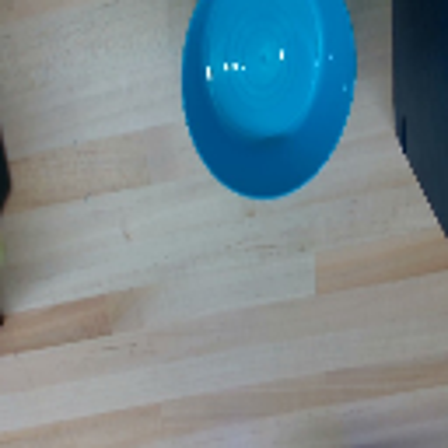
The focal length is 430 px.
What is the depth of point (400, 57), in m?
0.289
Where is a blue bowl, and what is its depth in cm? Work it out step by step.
Location: (271, 92)
Edge pixels: (183, 99), (351, 99)
Span in pixels = 351 - 183 = 168 px
Real span ~ 11.2 cm
Distance = focal length * real span / span in pixels = 430 * 11.2 / 168 = 28.7 cm
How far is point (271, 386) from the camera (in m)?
0.403
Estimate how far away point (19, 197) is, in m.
0.336
